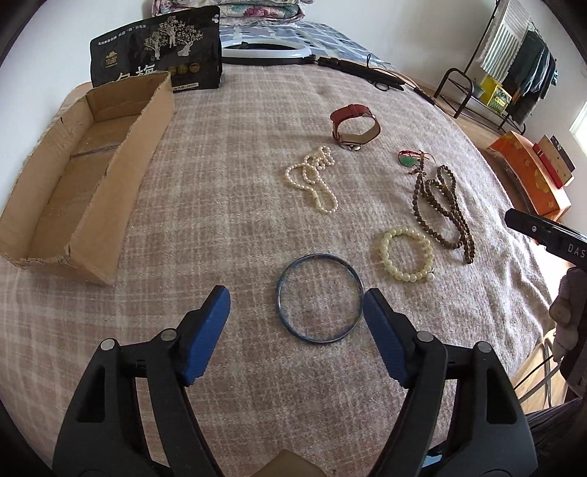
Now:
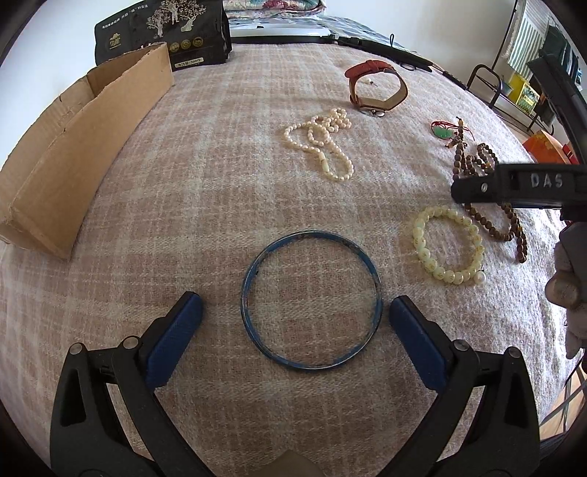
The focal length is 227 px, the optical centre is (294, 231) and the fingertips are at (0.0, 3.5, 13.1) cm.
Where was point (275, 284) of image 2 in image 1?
[294, 288]
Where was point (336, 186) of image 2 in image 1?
[326, 218]
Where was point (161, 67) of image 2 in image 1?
[167, 100]
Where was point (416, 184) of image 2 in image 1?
[383, 210]
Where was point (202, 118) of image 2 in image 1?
[213, 155]
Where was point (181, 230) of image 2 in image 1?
[219, 254]
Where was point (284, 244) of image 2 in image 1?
[297, 263]
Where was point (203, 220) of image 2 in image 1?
[236, 246]
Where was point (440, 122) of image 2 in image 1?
[406, 151]
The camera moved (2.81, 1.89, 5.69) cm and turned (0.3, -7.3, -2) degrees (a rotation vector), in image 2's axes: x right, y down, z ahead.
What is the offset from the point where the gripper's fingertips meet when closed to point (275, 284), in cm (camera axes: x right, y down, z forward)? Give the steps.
Match in image 1: (294, 288)
Lens distortion: small
Corrected for the turn = (294, 288) rotated by (-0.3, 7.3, 2) degrees = (321, 290)
Disparity in x = 321 - 275 = 46 px
Pixels from centre = 321 - 294 = 27 px
Depth = (focal length * move right - pixels from centre * move ahead) / disparity = (227 * 2.81 - 27 * 5.69) / 46 = (637.87 - 153.63) / 46 = 484.24 / 46 = 10.5 cm
Right of the camera = (x - centre x) * depth / focal length = (275 - 294) * 10.5 / 227 = -0.9 cm
Down from the camera = (y - centre y) * depth / focal length = (284 - 231) * 10.5 / 227 = 2.5 cm
From the fingertips = (right, down, depth) - fingertips = (-0.9, 2.5, 10.5) - (0.0, 3.5, 13.1) = (-0.9, -1.0, -2.6) cm
Is that point where the fingertips would close? maybe
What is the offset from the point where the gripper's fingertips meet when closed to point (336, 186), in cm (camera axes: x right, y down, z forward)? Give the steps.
Match in image 1: (326, 218)
Lens distortion: small
Corrected for the turn = (326, 218) rotated by (-0.3, 7.3, 2) degrees = (357, 221)
Disparity in y = 221 - 186 = 35 px
Pixels from centre = 221 - 231 = -10 px
Depth = (focal length * move down - pixels from centre * move ahead) / disparity = (227 * 1.89 - (-10) * 5.69) / 35 = (429.03 - (-56.9)) / 35 = 485.93 / 35 = 13.9 cm
Right of the camera = (x - centre x) * depth / focal length = (336 - 294) * 13.9 / 227 = 2.6 cm
Down from the camera = (y - centre y) * depth / focal length = (186 - 231) * 13.9 / 227 = -2.8 cm
From the fingertips = (right, down, depth) - fingertips = (2.6, -2.8, 13.9) - (0.0, 3.5, 13.1) = (2.6, -6.3, 0.8) cm
Is that point where the fingertips would close? no
